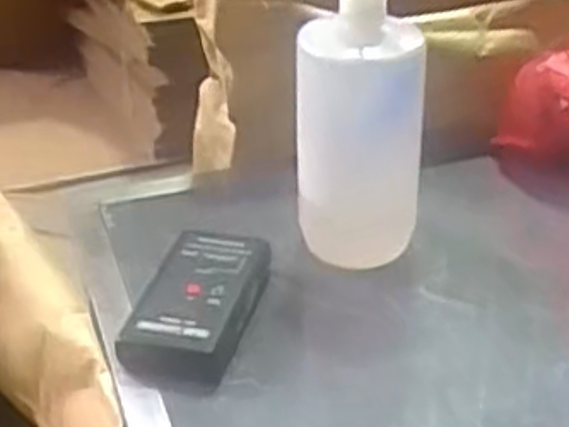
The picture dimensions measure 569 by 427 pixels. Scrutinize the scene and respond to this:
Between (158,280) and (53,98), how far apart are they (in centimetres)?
119.3

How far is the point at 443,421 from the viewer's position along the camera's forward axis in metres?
0.60

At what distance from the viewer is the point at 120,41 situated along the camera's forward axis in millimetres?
1844

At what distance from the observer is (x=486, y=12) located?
0.88m

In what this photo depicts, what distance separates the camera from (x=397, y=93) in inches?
25.47

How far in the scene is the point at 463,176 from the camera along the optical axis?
84.5 centimetres

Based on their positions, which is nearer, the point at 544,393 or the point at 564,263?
the point at 544,393

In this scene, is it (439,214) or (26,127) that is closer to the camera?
(439,214)

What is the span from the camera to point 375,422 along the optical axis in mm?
613

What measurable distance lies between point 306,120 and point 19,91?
1.30 m

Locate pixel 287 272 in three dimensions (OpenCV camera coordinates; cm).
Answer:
(0.3, 4.3, 74.4)

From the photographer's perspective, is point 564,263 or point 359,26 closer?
point 359,26

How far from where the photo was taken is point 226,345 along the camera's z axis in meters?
0.66

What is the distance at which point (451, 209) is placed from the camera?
79.8 centimetres

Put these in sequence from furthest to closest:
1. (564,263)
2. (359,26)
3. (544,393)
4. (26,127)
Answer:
(26,127)
(564,263)
(359,26)
(544,393)

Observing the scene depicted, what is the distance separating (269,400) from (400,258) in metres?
0.17

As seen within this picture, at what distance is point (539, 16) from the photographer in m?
0.88

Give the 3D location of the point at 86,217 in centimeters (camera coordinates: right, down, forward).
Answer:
(-16.0, 0.4, 84.5)

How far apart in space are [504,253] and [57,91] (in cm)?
125.9

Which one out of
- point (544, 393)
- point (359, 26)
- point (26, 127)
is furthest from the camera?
point (26, 127)

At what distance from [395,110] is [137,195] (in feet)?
0.98

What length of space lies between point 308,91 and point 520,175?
0.24 meters

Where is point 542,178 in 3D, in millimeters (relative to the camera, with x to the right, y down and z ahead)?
(210, -29, 814)
